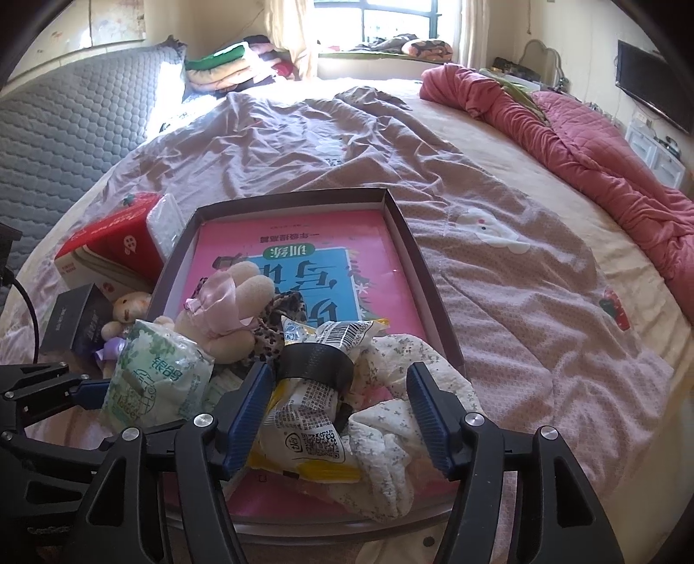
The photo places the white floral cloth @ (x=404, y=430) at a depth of 9.7 cm.
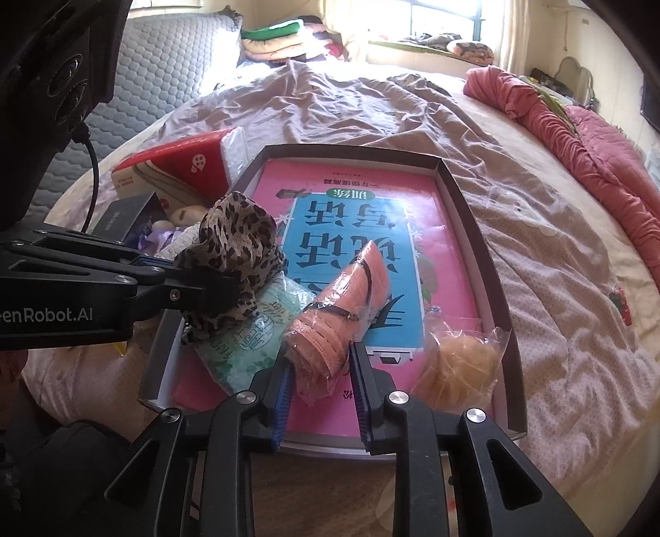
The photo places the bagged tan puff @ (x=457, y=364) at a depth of 11.2 cm.
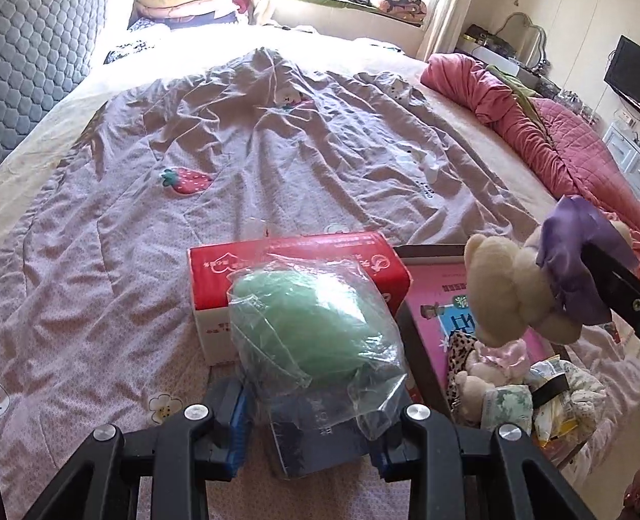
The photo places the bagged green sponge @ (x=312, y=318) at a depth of 9.5 cm.
